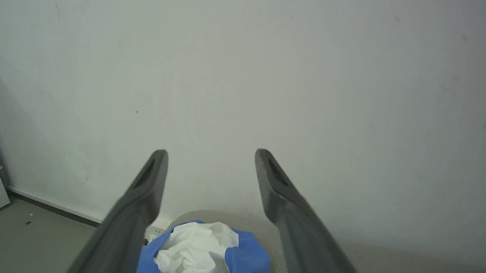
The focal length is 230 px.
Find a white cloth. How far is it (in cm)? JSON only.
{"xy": [189, 258], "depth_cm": 35.1}
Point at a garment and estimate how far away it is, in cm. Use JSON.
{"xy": [209, 257], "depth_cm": 33.6}
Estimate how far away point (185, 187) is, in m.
0.726
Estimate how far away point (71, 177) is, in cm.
93.5
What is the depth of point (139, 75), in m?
0.643
